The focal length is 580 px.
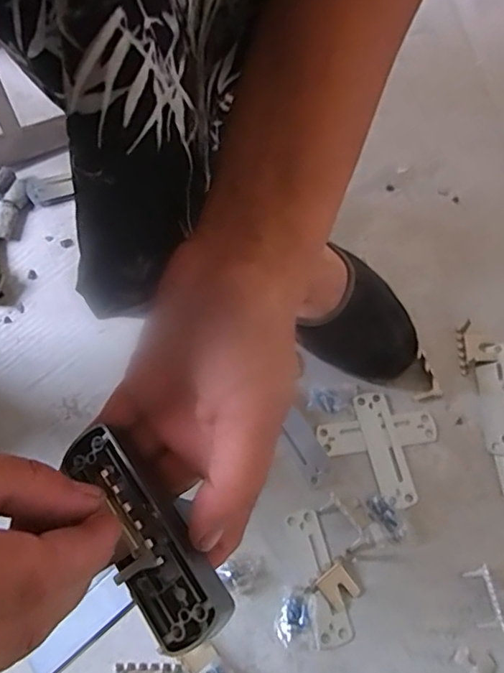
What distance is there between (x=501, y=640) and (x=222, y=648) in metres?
0.20

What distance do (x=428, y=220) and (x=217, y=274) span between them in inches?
16.05

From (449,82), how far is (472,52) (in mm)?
61

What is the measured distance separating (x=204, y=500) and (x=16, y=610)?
73mm

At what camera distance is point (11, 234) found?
56.1 centimetres

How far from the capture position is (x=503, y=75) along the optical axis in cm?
66.2

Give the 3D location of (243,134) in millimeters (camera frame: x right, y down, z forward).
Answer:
(-4, -80, 235)

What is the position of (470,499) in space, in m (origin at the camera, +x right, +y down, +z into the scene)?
(0.168, 0.126, 0.448)

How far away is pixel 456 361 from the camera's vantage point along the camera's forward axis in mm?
502

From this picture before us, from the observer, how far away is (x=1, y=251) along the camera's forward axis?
0.55m

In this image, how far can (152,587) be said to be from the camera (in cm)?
22.7

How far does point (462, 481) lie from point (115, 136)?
0.38 m

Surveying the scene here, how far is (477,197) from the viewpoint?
1.906 feet

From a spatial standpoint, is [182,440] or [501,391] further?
[501,391]

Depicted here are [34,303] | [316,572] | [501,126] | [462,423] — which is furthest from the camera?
[501,126]

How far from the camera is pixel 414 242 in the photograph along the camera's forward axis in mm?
563

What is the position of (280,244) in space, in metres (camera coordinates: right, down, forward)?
(0.010, -0.034, 0.218)

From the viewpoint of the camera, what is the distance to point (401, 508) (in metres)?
0.44

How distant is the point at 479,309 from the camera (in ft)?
1.71

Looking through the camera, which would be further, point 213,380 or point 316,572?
point 316,572

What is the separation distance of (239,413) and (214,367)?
0.76 inches

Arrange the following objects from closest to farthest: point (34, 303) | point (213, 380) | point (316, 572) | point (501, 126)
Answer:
point (213, 380), point (316, 572), point (34, 303), point (501, 126)
